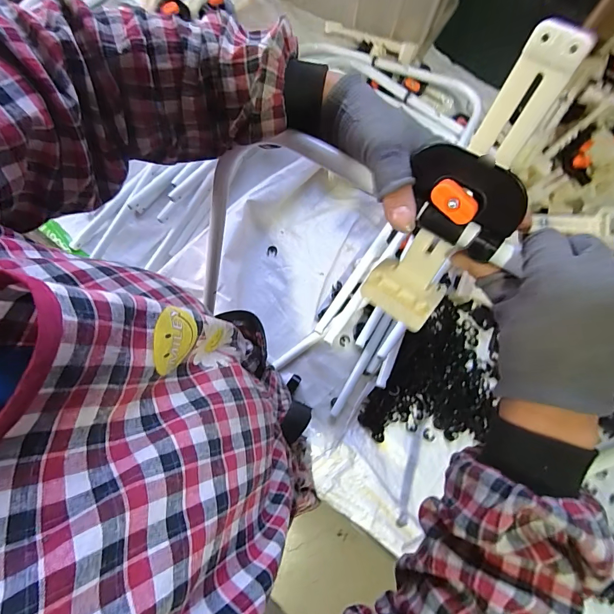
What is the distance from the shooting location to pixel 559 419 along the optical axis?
0.706 feet

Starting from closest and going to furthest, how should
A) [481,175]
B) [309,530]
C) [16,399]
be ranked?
[16,399] → [481,175] → [309,530]

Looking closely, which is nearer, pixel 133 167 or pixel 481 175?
pixel 481 175

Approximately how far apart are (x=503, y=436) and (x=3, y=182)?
13.52 inches

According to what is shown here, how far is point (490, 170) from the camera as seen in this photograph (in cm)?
23.4

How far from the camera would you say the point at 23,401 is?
115mm

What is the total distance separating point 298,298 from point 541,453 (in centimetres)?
50.0

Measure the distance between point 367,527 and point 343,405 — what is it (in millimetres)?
190

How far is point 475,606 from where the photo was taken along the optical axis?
208mm

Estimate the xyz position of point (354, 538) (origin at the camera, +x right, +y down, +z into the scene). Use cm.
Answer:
(16.1, 78.5, 119.0)

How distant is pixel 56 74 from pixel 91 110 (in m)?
0.027

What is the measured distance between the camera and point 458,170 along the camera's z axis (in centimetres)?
24.3

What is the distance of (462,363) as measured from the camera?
66.3 cm

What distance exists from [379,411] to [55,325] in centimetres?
57.1

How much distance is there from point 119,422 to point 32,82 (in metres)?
0.212

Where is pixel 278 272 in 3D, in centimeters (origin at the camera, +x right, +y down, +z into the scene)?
(-5.4, -6.2, 69.7)

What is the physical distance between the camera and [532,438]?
0.219 metres

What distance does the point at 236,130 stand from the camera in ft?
0.947

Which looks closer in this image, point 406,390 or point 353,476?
point 353,476

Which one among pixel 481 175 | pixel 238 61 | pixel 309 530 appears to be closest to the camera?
pixel 481 175

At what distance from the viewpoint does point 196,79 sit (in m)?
0.271

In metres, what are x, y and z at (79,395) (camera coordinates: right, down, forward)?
(-0.092, 0.036, 0.144)

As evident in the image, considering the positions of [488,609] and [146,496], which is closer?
[146,496]
